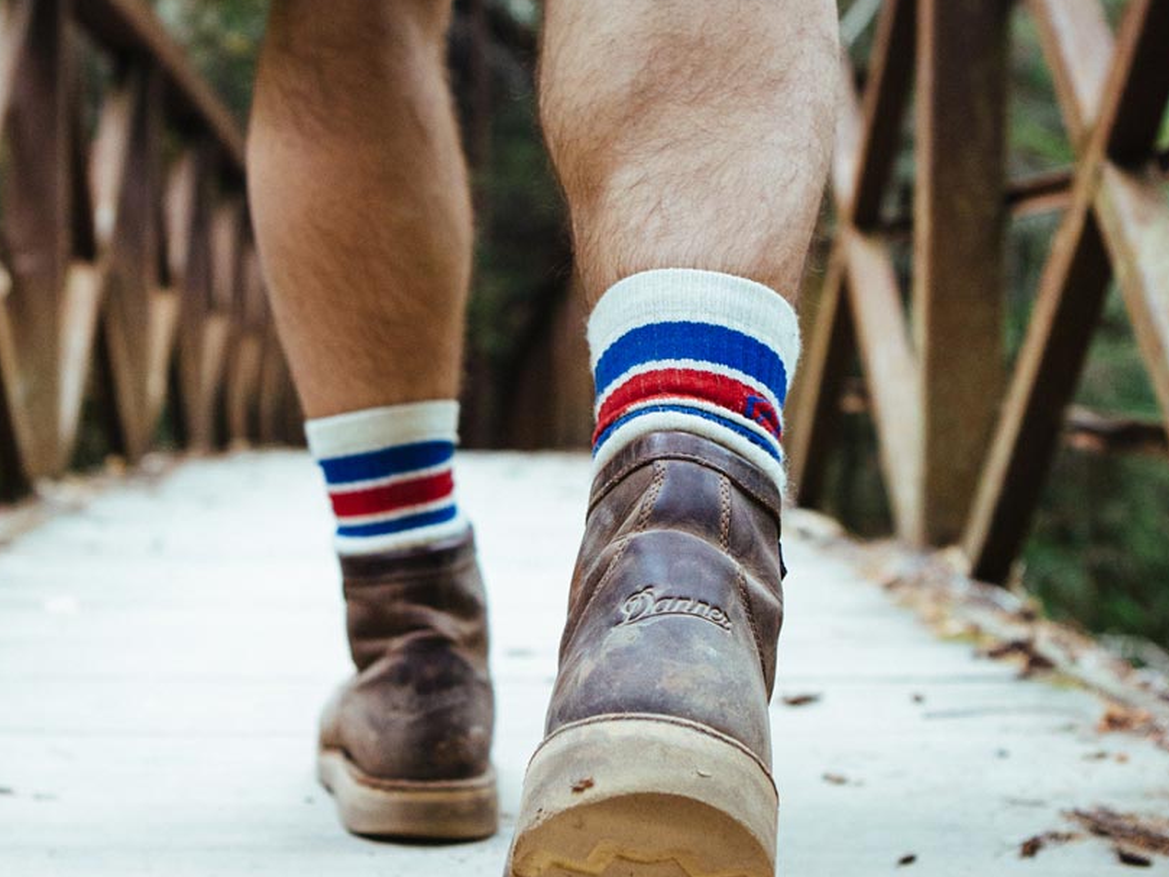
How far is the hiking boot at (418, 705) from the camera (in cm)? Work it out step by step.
Edge pixels: (403, 548), (415, 844)
Actual size ≈ 19.3 cm
Size in the image = sqrt((415 - 403)^2 + (844 - 548)^2) = 296 px
Focal length ≈ 1480 px
Depth = focal length * actual size / size in the image = 1480 * 19.3 / 296 = 96.5 cm
